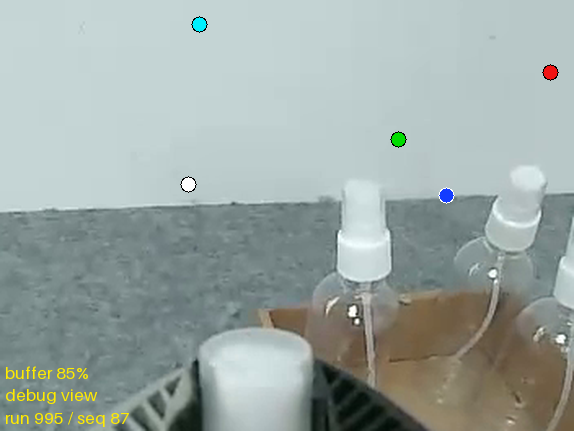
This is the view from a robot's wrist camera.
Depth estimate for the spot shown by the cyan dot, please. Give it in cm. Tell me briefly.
It's 43.2 cm away.
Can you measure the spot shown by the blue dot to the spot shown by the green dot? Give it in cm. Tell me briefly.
Roughly 6.1 cm.
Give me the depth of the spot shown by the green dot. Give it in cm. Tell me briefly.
Roughly 50.0 cm.
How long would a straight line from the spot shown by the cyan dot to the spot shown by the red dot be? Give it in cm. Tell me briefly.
About 23.4 cm, straight-line.
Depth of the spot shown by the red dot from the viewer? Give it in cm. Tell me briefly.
49.5 cm.
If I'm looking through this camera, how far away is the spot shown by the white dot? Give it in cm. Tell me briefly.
The camera is 48.3 cm from the spot shown by the white dot.
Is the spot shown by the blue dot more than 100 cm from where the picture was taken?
nope
